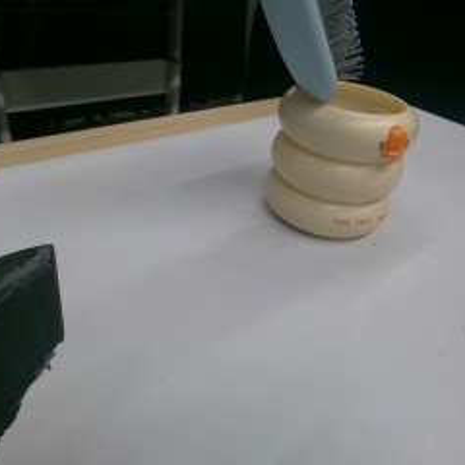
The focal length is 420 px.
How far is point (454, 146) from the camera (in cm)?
54.1
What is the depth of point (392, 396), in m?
0.22
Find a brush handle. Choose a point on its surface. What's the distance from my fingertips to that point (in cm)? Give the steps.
Where the fingertips would meet: pixel (264, 260), depth: about 11.4 cm
Brush handle: pixel (301, 41), depth: about 24.7 cm
Forward = object depth - fingertip depth = 24.7 - 11.4 = 13.3 cm
Right of the fingertips: about 3.3 cm
Down from the fingertips: about -12.0 cm
Straight-line distance = sqrt(forward^2 + right^2 + down^2) = sqrt(13.3^2 + 3.3^2 + (-12.0)^2) = 18.2 cm
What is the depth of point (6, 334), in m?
0.07
